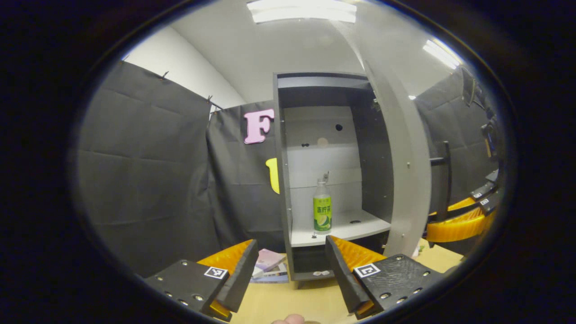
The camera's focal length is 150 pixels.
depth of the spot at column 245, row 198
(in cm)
107.8 cm
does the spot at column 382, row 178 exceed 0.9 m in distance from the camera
no
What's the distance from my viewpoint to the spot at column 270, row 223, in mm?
1036 mm
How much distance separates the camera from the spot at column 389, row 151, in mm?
433 mm
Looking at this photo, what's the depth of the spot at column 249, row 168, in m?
1.143 m
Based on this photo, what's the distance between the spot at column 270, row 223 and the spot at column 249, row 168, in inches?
21.1 in
